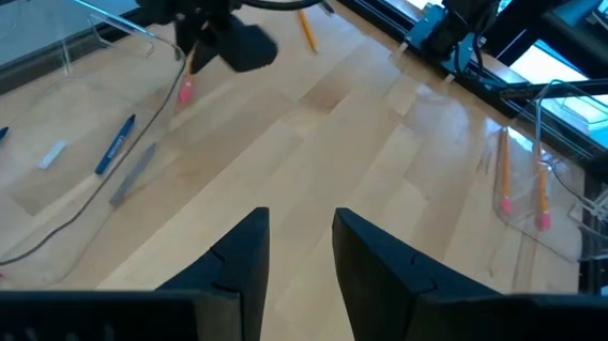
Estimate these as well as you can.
1. Would you need to slide right to line up with the pale eraser @ (59, 145)?
[1] Yes
[2] No
2
2. In gripper-forward terms, how far away is the pale eraser @ (59, 145) from the tips?
[1] 26 cm
[2] 18 cm
1
